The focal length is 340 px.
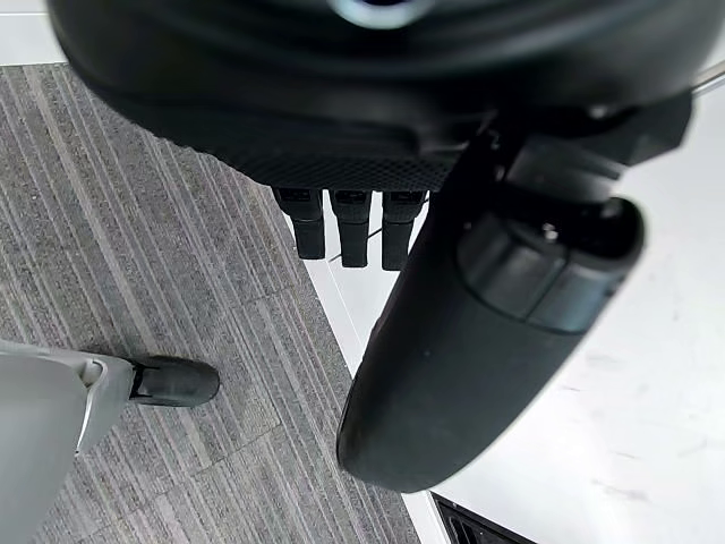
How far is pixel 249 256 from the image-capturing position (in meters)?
0.597

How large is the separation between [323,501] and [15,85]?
0.809m

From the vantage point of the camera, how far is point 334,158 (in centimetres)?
7.3

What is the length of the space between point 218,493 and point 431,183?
62.3 cm

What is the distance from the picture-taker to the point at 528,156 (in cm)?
4.2

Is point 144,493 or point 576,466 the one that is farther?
point 144,493

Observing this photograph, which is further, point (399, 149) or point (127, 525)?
point (127, 525)

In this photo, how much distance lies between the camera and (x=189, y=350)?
1.740 ft

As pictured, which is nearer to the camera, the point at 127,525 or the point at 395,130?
the point at 395,130

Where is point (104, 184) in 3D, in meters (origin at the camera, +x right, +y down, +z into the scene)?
(-0.415, -0.155, 0.509)

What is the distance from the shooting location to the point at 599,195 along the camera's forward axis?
0.152ft

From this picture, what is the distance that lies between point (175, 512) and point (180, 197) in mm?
487

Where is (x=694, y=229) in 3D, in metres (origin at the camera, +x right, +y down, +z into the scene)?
(0.173, -0.031, 0.185)

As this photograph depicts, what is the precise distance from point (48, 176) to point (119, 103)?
624 mm

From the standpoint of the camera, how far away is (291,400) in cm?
59.5

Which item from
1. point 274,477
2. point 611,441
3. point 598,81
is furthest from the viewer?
point 274,477

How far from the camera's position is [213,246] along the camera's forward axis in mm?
569

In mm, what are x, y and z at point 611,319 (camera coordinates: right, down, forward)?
(162, 22, 237)

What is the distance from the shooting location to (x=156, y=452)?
49.9 centimetres

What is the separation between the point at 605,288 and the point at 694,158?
0.660ft

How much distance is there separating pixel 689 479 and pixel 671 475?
0.011 metres

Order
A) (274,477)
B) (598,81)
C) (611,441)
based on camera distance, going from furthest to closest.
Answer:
(274,477), (611,441), (598,81)

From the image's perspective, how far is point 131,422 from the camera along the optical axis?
0.489m
